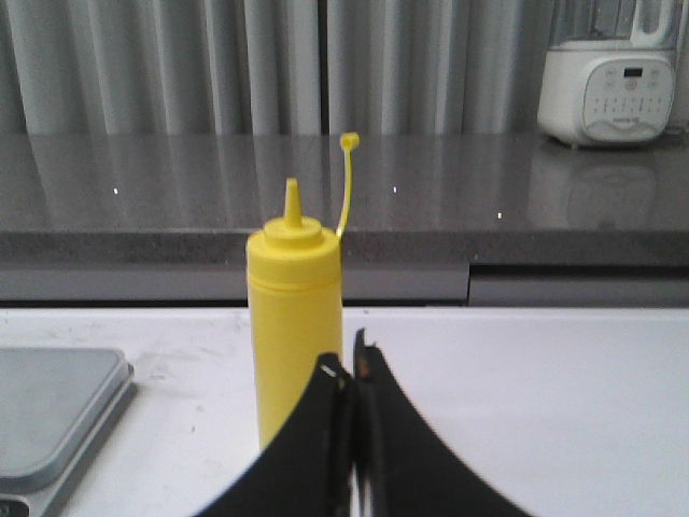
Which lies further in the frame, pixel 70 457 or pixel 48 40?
pixel 48 40

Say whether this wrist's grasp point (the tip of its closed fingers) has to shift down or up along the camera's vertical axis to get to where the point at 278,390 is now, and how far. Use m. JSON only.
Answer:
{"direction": "down", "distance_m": 0.063}

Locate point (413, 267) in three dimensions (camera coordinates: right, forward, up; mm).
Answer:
(81, 594, -24)

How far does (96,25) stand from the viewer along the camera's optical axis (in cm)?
107.9

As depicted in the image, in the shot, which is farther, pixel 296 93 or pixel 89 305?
pixel 296 93

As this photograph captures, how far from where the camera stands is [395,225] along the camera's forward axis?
0.580 m

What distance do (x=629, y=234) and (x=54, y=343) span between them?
0.600m

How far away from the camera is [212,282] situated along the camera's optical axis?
606 millimetres

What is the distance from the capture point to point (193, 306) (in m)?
0.623

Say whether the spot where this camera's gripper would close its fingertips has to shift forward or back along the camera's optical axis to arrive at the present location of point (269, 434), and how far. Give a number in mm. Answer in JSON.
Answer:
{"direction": "forward", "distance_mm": 252}

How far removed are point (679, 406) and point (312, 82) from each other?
893mm

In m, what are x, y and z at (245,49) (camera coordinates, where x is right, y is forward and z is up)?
(-0.199, 1.114, 0.411)

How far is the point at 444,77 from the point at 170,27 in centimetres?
56.6

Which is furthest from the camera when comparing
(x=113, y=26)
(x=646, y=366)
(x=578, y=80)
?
(x=113, y=26)

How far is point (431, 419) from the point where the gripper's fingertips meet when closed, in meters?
0.337

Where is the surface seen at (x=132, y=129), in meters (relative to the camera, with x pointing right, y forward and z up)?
(-0.460, 1.179, 0.256)

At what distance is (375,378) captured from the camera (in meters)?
0.097

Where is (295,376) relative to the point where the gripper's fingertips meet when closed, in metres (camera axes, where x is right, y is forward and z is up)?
(-0.033, 0.228, -0.053)

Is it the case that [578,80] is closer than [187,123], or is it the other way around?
[578,80]

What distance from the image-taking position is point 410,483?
67mm

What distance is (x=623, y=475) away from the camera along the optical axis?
37.0cm

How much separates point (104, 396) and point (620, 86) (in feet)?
2.832

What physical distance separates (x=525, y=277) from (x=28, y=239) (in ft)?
1.797

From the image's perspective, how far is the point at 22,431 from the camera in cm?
36.7

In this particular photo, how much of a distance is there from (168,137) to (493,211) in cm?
74.4

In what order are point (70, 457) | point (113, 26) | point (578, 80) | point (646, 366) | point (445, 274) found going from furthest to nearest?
point (113, 26)
point (578, 80)
point (445, 274)
point (646, 366)
point (70, 457)

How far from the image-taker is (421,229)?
567 mm
